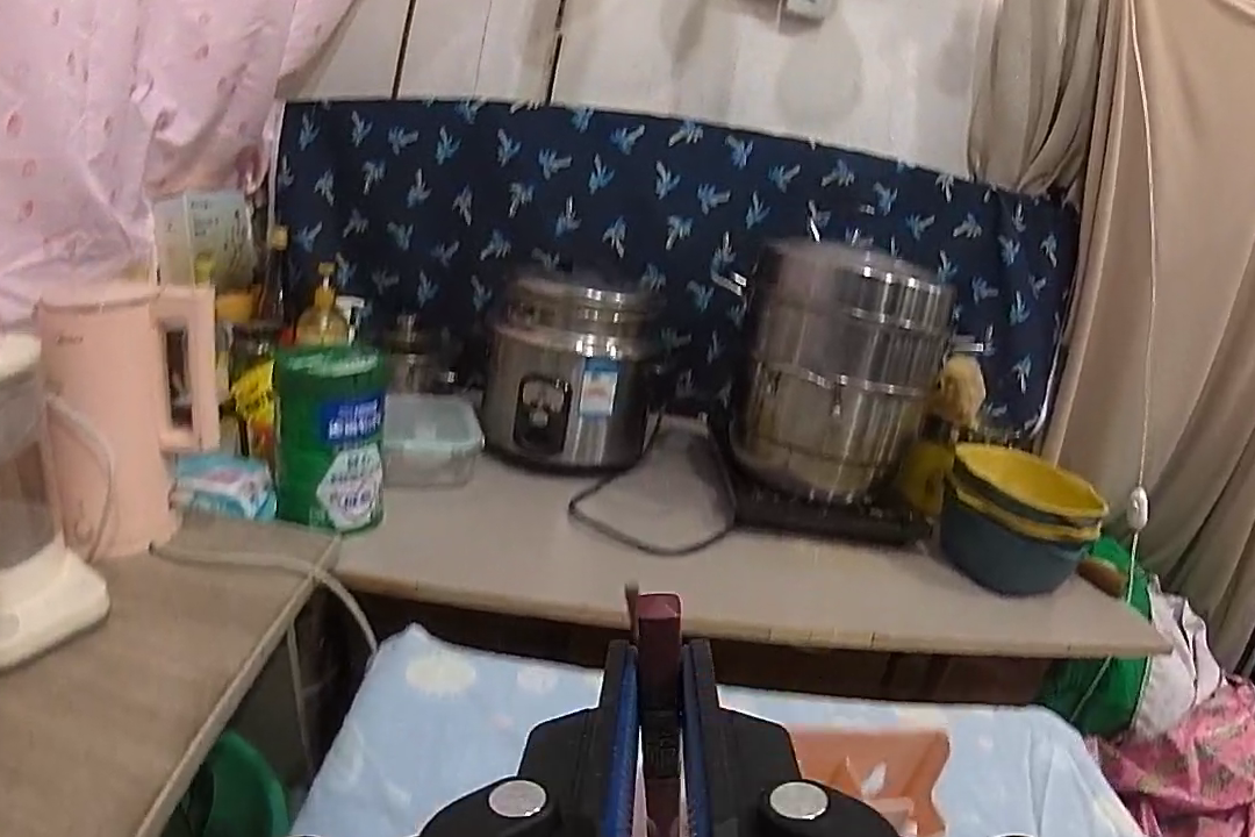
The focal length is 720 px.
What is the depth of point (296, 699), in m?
0.688
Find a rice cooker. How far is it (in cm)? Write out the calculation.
Position in the image: (571, 383)
Edge pixels: (560, 473), (583, 275)
Span in pixels = √((583 - 560)² + (473 - 275)²) = 199 px
Actual span ≈ 26.3 cm
Depth = focal length · actual span / span in pixels = 720 · 26.3 / 199 = 95.2 cm
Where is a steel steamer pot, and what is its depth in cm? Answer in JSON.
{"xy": [844, 388], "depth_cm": 84.6}
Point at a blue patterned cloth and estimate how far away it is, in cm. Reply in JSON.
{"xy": [449, 720], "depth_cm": 51.6}
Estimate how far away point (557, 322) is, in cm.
90.5
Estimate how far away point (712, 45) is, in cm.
111.5
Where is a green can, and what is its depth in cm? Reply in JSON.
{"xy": [332, 441], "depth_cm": 66.5}
